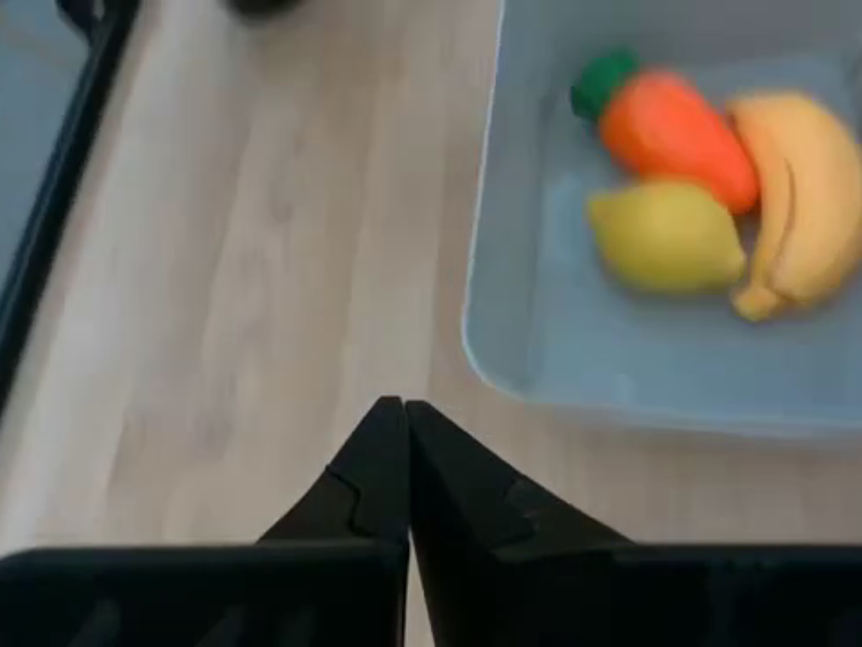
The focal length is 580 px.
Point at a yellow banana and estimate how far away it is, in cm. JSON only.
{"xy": [816, 177], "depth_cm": 19.8}
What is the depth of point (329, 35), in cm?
38.5
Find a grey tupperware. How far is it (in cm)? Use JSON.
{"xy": [652, 362], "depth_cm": 23.0}
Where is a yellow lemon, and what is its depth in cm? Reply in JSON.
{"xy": [661, 223], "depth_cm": 21.2}
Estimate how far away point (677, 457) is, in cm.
21.7
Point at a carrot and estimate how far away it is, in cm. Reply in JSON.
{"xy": [668, 137], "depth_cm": 22.1}
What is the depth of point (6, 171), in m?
2.19
